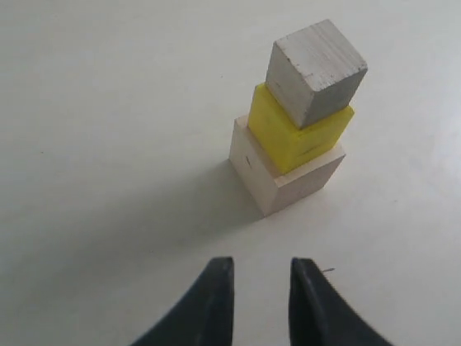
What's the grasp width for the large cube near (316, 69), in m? About 0.066 meters.
